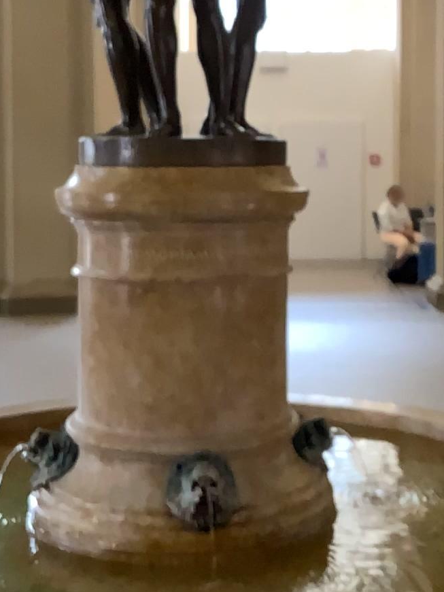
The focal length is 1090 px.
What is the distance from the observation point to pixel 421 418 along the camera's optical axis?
303 centimetres

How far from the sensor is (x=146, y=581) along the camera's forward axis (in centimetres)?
221

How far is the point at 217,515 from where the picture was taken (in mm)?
2133

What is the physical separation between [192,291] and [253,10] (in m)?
0.63

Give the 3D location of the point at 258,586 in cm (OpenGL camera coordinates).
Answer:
(7, -58, -223)

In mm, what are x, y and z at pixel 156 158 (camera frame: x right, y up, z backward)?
(-128, 269, -2128)

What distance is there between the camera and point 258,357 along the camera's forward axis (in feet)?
7.29

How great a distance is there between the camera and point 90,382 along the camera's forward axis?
2222mm

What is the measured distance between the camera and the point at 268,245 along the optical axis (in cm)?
219

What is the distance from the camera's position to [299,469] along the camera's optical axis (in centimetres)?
231

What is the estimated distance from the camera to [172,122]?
2223 mm

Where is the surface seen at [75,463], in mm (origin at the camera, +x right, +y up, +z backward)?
(-298, -340, -2274)

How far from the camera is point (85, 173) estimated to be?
2143mm
